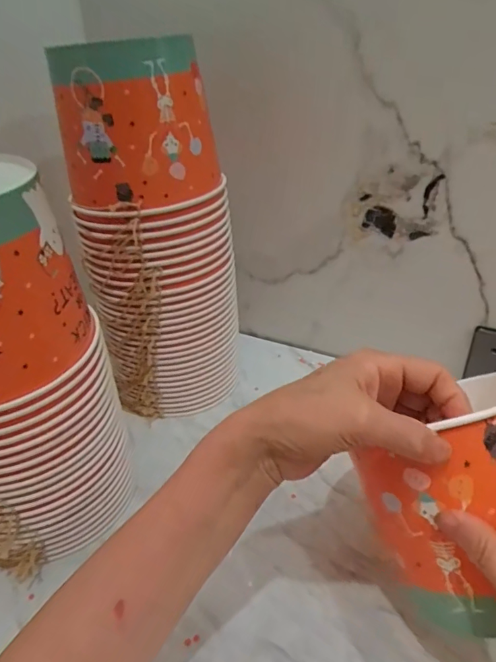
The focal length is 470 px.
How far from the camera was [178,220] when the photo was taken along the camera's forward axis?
1.489ft

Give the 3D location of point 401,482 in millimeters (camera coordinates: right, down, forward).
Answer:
(99, 98, 302)

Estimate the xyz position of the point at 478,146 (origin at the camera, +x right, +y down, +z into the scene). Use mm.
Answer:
(220, -175, 444)

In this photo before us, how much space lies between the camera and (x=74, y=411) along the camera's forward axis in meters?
0.369

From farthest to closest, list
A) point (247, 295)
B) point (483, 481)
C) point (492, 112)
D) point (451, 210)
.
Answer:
1. point (247, 295)
2. point (451, 210)
3. point (492, 112)
4. point (483, 481)

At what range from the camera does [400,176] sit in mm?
491

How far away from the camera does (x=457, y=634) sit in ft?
1.176

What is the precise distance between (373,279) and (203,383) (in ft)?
0.796

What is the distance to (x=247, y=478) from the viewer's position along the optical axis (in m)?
0.288

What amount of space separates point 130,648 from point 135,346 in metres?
0.291

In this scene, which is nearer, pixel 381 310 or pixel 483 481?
pixel 483 481

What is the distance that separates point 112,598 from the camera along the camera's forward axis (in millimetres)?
274

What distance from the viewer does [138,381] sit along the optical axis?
20.89 inches

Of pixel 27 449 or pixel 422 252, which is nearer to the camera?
pixel 27 449

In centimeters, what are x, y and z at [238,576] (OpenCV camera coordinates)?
(-0.8, 20.8, 39.5)

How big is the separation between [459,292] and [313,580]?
34.0 centimetres

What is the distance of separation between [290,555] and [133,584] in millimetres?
176

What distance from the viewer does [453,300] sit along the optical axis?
53.3 cm

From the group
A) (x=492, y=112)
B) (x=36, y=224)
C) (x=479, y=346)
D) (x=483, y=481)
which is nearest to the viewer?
(x=483, y=481)

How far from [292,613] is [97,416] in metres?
0.224

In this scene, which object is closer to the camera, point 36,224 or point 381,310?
point 36,224

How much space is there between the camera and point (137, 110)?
0.390m

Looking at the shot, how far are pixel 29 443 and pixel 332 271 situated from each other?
39.5 centimetres
